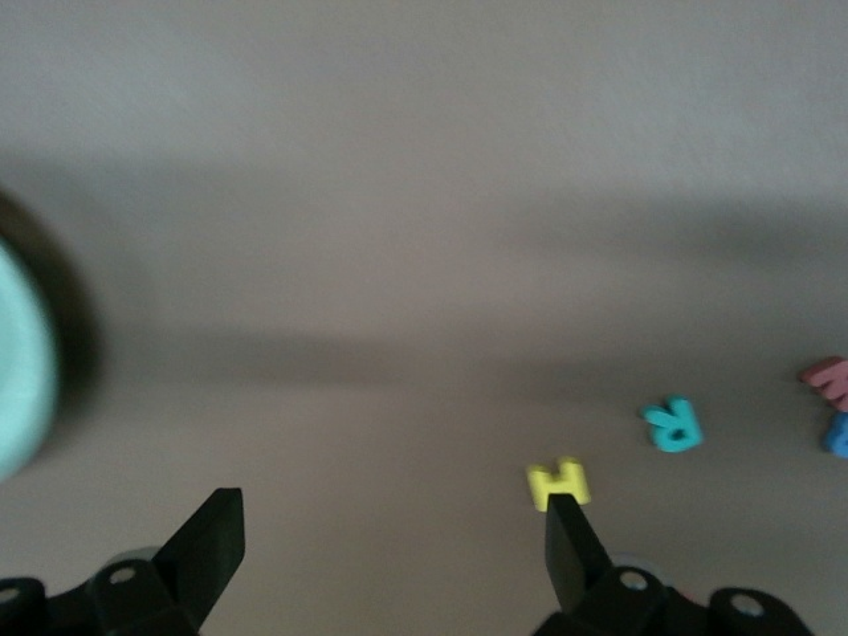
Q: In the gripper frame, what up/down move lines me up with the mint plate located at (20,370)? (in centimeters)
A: Shift 2.5 centimeters up.
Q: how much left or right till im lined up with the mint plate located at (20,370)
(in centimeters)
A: About 22.2 centimeters to the left.
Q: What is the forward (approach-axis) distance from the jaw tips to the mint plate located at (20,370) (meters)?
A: It's 0.127 meters.
